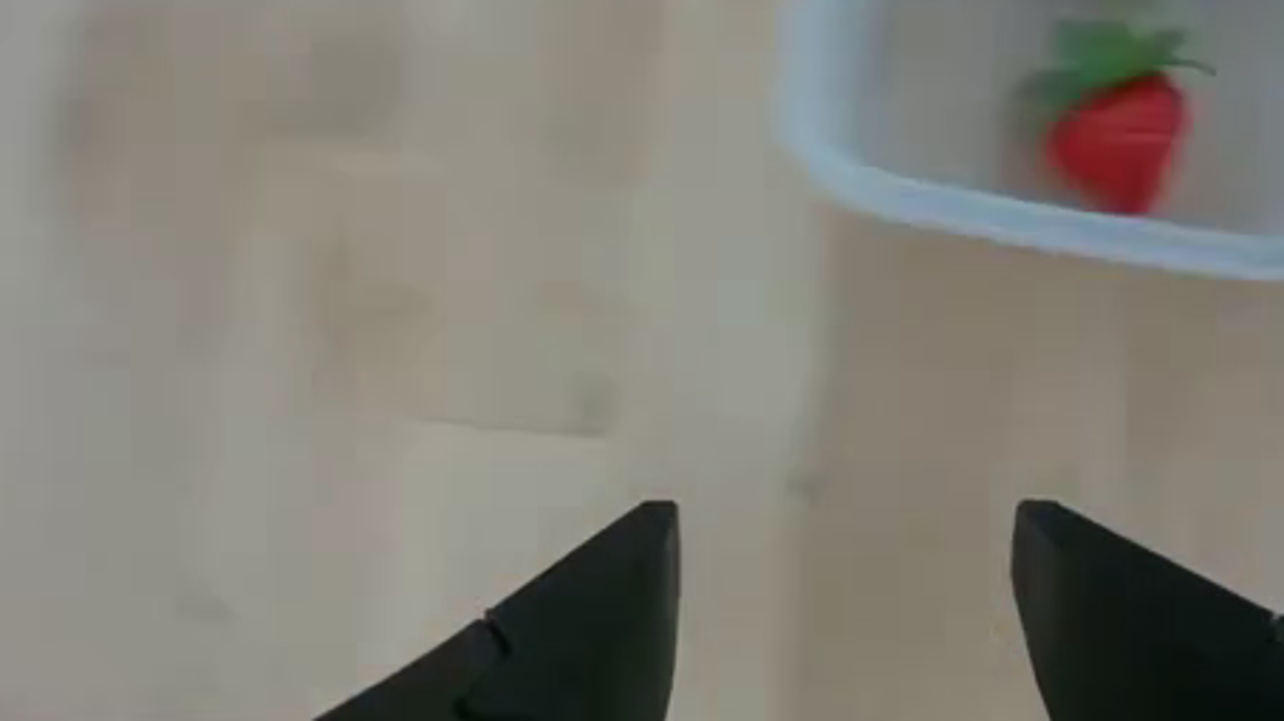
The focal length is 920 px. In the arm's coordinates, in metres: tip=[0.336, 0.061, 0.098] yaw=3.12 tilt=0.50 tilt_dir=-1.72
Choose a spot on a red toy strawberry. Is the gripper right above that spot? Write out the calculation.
Red toy strawberry: at (1107, 97)
Where the gripper would land: (784, 539)
Offset right in the picture ~ 0.072 m
Offset up in the picture ~ 0.099 m
Picture right, in the arm's axes = (cos(yaw), sin(yaw)) = (cos(3.12), sin(3.12)) = (-1.000, 0.022)
Picture up, in the arm's axes = (-sin(yaw), cos(yaw)) = (-0.022, -1.000)
Move = offset right * picture right + offset up * picture up = 0.072 * (-1.000, 0.022) + 0.099 * (-0.022, -1.000) = (-0.074, -0.097) m
Goal = tip + move = (0.336, 0.061) + (-0.074, -0.097) = (0.262, -0.036) m
Length of the move = sqrt((-0.074)**2 + (-0.097)**2) = 0.122 m
Lined up (within 0.02 m)? 0.122 >= 0.02, so no
